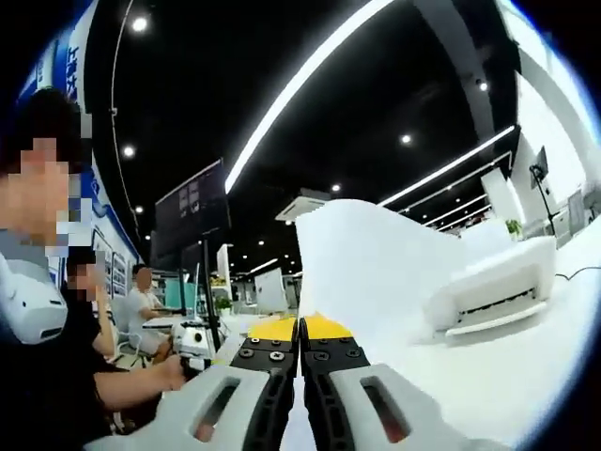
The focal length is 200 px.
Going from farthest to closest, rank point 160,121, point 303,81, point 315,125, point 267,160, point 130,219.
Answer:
point 130,219
point 267,160
point 315,125
point 160,121
point 303,81

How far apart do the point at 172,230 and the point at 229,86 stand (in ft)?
5.300

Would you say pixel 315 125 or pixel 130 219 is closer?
pixel 315 125

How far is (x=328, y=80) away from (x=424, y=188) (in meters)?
3.860

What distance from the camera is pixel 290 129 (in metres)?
2.322

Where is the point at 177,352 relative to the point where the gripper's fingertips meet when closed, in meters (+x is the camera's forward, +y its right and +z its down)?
(0.183, -0.282, 0.220)

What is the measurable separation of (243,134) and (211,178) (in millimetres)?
1713

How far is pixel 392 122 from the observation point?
2351 mm

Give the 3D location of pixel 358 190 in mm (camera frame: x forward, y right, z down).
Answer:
(3916, 1212, -790)

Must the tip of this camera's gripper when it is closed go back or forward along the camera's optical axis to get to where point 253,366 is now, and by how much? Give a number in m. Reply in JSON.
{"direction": "back", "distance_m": 0.066}

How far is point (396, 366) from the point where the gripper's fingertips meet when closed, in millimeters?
357

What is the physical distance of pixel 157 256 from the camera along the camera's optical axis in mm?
962

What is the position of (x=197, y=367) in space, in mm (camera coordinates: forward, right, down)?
(269, -193, 264)

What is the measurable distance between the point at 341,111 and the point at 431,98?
1435 mm

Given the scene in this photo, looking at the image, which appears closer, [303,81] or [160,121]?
[303,81]

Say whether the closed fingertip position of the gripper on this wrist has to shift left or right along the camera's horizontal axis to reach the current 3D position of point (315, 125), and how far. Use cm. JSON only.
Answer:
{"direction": "right", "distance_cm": 19.0}

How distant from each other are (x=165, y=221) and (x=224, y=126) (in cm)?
163.5

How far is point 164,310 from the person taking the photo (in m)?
1.268

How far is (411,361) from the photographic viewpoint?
304 millimetres

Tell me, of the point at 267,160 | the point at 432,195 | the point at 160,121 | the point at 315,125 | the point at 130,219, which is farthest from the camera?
the point at 432,195

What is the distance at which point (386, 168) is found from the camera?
3343mm

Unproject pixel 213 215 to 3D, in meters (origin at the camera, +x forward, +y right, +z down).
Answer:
(0.819, -0.381, -0.057)

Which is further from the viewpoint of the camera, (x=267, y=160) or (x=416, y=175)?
(x=416, y=175)

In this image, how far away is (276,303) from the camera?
2630mm

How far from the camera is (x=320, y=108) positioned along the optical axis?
2.081 meters

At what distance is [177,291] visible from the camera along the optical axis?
1367mm

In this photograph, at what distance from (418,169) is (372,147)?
1.404 meters
